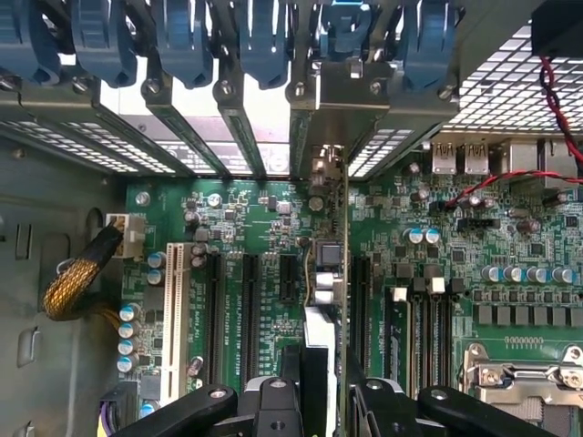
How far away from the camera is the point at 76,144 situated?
0.139m

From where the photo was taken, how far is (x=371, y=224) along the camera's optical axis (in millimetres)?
208

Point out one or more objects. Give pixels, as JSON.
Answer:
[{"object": "gpu", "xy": [326, 273]}, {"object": "braided yellow cable", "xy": [77, 282]}]

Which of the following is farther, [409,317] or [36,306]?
[409,317]

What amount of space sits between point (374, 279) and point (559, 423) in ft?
0.426

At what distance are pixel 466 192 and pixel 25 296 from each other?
20.3cm

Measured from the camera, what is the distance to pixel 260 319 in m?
0.204

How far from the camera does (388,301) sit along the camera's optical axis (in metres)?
0.204

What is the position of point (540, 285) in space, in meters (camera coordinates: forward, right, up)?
(0.205, 0.145, -0.036)

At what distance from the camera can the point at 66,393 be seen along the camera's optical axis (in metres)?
0.168

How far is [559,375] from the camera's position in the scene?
198mm

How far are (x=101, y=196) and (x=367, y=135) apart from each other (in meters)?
0.151

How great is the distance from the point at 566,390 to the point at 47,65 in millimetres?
275

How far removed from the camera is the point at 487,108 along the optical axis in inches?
5.77

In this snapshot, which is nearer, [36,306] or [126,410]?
[36,306]

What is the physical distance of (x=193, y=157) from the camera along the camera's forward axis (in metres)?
0.171

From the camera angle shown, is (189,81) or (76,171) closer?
(189,81)

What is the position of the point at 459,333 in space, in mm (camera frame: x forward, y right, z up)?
(203, 97, -64)
